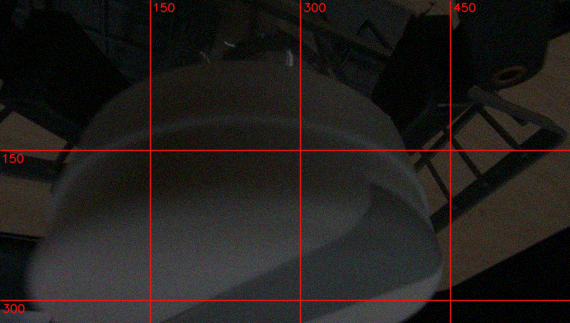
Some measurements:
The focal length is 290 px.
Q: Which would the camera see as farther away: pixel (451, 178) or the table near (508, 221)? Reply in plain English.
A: The table near (508, 221), it's more distant.
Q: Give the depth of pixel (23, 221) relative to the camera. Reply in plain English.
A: 0.291 metres or so.
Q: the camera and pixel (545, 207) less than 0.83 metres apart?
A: yep
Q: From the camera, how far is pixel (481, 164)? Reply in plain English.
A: Roughly 0.277 metres from the viewpoint.
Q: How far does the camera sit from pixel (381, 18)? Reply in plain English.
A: The camera is 0.172 metres from pixel (381, 18).
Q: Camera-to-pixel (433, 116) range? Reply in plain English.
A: Around 0.066 metres.
